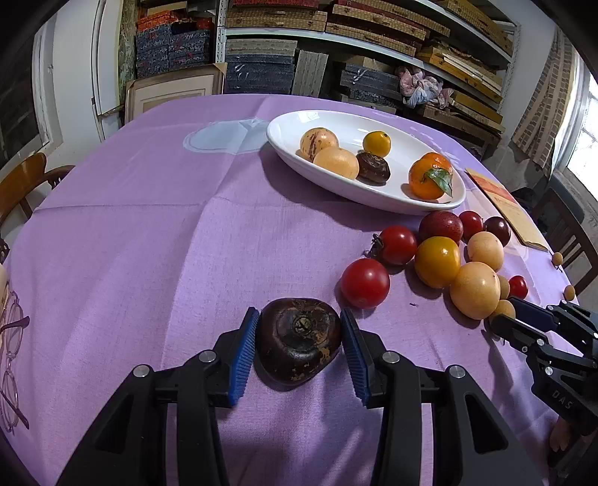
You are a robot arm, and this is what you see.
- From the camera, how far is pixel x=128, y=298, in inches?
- Approximately 4.7 inches.
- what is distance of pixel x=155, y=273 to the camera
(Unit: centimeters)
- I'd say 13.6 centimeters.
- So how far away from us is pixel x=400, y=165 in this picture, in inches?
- Close to 11.0 inches.
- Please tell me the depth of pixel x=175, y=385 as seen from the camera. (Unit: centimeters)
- 6.2 centimeters, roughly.
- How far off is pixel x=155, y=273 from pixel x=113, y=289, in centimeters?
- Just about 3.7 centimeters.
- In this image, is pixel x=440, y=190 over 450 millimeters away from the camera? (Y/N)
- N
